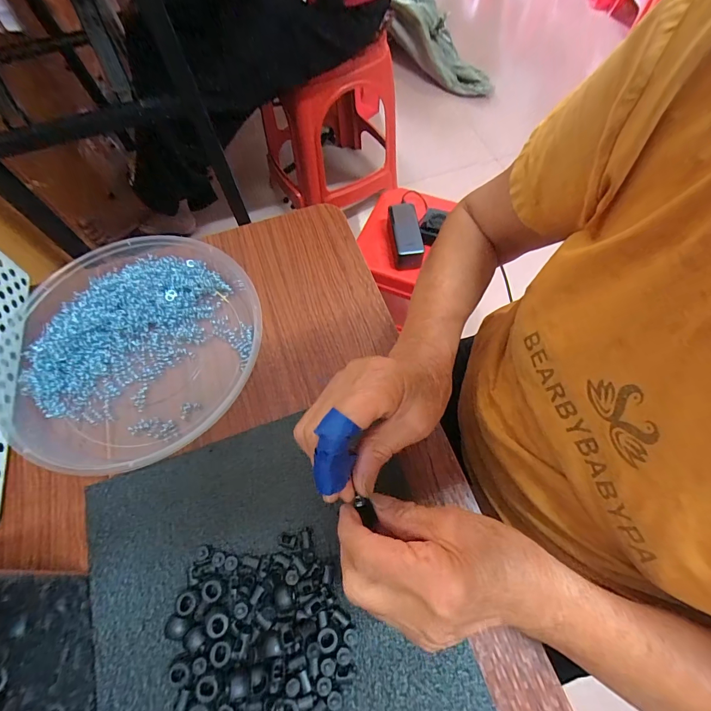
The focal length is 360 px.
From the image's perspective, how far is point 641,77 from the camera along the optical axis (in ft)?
0.60

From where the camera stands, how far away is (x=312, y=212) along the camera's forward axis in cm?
42.7

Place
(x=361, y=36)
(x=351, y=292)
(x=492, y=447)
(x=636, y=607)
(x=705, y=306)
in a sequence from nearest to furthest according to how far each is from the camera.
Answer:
1. (x=705, y=306)
2. (x=636, y=607)
3. (x=492, y=447)
4. (x=351, y=292)
5. (x=361, y=36)

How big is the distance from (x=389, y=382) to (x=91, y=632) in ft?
0.92

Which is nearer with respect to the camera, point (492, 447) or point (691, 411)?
point (691, 411)

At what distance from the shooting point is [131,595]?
26.3cm

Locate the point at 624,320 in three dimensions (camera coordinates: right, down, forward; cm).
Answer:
(15.9, -2.1, 20.9)

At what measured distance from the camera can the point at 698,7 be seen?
0.537 ft

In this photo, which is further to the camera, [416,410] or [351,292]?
[351,292]

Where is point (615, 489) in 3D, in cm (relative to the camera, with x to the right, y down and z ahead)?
(17.1, 8.8, 23.2)

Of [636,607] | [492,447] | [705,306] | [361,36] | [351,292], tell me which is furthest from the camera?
[361,36]

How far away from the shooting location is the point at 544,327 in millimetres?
265

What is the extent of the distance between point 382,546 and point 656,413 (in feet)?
0.56

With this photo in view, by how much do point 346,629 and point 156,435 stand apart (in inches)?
8.66

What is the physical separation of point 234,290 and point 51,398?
193 mm

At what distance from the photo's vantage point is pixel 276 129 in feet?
3.58

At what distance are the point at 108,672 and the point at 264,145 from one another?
1245mm

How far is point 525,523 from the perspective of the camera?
31.8cm

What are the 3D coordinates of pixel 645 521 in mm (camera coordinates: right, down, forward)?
(177, 101, 215)

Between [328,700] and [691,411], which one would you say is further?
[328,700]

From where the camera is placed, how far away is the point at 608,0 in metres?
1.56

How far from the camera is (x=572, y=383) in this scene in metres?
0.25

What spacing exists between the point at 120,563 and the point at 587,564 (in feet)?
1.18
